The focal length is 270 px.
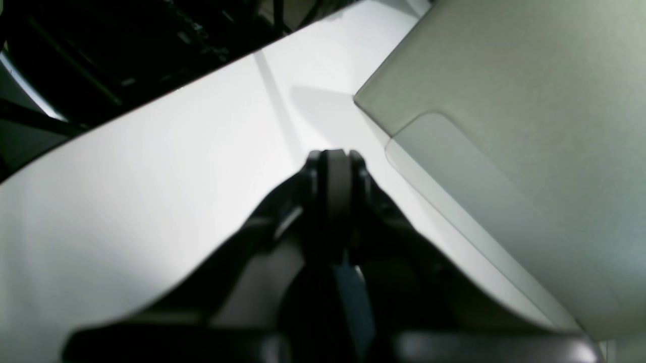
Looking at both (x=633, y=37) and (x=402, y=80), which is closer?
(x=633, y=37)

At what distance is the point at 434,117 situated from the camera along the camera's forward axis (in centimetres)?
46.3

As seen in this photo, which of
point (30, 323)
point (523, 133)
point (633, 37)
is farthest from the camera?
point (523, 133)

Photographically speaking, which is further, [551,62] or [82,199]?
[551,62]

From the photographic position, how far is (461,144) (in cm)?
47.1

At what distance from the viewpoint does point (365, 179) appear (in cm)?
10.1

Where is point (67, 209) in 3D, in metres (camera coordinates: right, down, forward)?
(-0.229, 0.022, 0.237)

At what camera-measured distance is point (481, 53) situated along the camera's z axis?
1.249 feet

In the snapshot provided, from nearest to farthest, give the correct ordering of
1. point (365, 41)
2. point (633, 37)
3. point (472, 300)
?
point (472, 300)
point (633, 37)
point (365, 41)

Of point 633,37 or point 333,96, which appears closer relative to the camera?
point 633,37

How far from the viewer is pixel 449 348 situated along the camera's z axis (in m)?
0.038

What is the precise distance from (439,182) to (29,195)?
0.561m

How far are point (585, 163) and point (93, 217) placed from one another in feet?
2.033

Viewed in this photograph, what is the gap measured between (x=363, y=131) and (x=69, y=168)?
40.3 cm

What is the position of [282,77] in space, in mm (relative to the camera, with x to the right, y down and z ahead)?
(-77, -179, 460)

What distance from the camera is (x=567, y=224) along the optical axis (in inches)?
18.58

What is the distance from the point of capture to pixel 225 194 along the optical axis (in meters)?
0.317

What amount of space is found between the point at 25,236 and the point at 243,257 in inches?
10.63

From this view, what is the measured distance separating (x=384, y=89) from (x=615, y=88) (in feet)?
0.991

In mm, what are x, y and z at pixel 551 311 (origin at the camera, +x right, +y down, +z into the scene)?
(461, 262, 558)

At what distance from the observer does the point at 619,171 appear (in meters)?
0.390

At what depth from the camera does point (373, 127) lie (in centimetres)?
52.5

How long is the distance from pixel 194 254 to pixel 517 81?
46.5 centimetres
